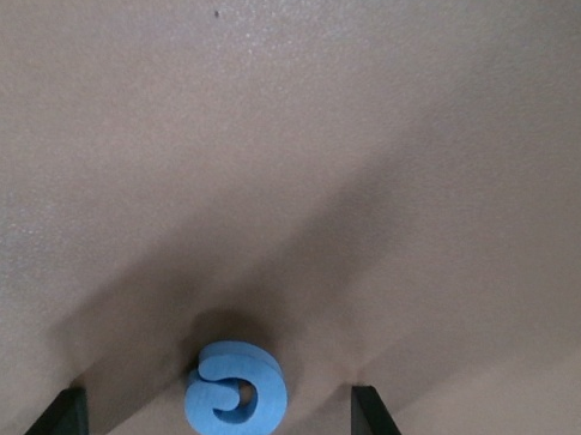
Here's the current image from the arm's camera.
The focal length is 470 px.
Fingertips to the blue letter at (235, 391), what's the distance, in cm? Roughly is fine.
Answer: roughly 3 cm
